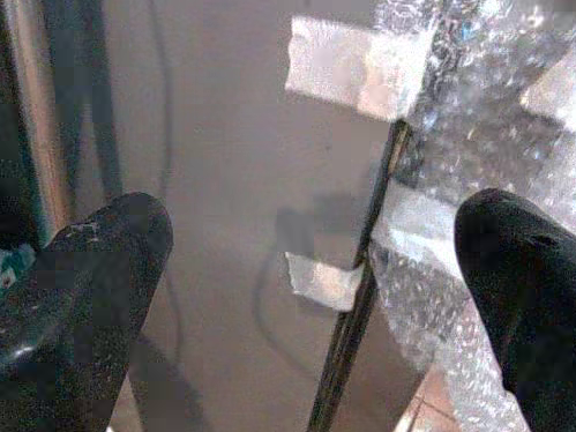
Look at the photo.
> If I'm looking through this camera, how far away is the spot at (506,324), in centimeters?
~8 cm
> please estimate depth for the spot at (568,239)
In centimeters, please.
~8 cm
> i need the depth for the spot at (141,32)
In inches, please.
~10 in
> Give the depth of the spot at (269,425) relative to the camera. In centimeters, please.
~46 cm
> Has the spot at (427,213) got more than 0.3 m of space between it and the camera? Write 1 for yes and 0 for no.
0
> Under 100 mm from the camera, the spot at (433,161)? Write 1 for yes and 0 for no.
0
